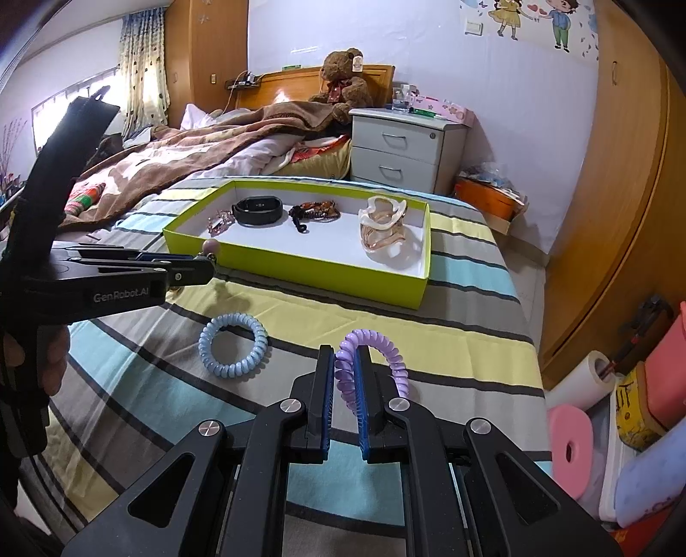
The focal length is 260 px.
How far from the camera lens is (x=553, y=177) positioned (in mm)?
886

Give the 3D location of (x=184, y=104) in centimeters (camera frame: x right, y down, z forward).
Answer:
(-135.2, -157.9, 155.6)

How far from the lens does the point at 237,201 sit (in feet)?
1.17

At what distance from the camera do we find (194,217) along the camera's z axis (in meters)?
0.29

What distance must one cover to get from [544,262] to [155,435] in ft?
5.21

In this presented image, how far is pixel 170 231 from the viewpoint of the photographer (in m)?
0.23

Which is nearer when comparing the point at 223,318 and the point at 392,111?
the point at 223,318

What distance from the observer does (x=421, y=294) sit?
199 millimetres

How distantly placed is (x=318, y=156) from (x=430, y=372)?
996 mm

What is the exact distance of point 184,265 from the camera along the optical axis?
157 millimetres

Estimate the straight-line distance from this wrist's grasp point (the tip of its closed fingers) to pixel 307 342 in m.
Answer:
0.06

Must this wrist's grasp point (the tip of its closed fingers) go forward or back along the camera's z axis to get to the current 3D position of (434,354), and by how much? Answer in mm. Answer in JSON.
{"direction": "forward", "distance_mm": 49}

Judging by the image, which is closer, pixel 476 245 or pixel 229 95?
pixel 476 245

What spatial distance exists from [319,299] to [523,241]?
139.0cm

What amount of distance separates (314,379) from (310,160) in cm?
100.3

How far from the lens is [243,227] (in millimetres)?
296

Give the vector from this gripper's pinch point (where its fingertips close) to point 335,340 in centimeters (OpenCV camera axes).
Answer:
(-0.5, 0.1, 5.8)

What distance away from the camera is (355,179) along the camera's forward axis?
1.09 meters

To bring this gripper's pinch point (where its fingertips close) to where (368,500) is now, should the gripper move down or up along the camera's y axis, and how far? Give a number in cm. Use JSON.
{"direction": "down", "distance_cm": 7.7}

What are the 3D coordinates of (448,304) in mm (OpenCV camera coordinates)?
(93, 14, 216)

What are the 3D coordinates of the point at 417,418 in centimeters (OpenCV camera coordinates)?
(2.3, 3.9, 7.0)

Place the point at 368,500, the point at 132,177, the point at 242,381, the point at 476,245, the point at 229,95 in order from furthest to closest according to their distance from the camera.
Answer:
the point at 229,95 > the point at 132,177 > the point at 476,245 > the point at 242,381 > the point at 368,500

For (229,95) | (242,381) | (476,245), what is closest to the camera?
(242,381)

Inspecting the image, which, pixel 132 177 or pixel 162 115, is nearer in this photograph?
pixel 132 177

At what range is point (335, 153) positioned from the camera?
100.7 cm

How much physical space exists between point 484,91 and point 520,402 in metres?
1.39

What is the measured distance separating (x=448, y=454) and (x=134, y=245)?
0.39 metres
